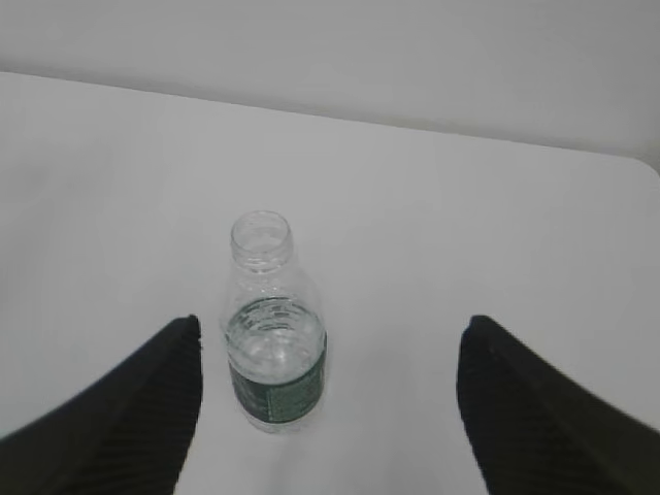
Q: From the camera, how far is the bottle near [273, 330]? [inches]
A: It's 10.9 inches away.
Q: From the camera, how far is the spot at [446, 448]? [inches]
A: It's 13.6 inches away.
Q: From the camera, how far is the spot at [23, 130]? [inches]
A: It's 21.6 inches away.
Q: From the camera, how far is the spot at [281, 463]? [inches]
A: It's 13.2 inches away.
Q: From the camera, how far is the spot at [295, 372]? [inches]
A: It's 11.5 inches away.
